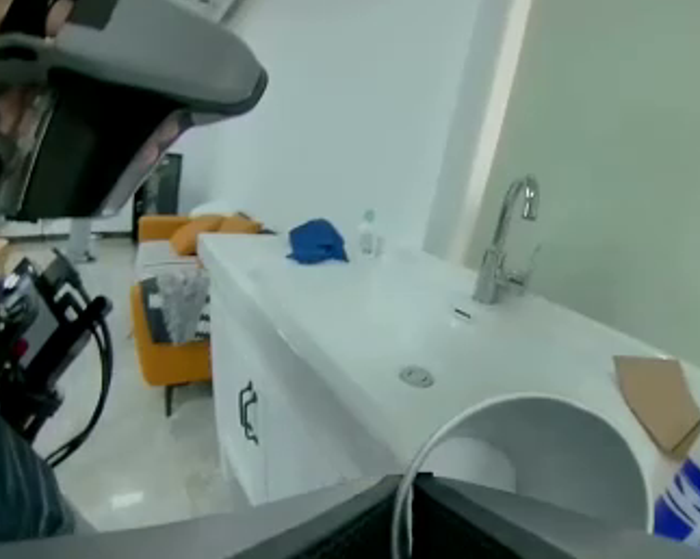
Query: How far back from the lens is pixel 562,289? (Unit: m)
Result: 0.69 m
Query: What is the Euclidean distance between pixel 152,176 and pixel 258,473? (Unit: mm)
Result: 3514 mm
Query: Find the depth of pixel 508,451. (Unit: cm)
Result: 11 cm
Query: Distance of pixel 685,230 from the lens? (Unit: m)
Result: 0.44 m
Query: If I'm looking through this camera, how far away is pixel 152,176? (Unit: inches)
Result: 126 in
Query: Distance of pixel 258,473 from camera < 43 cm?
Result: no
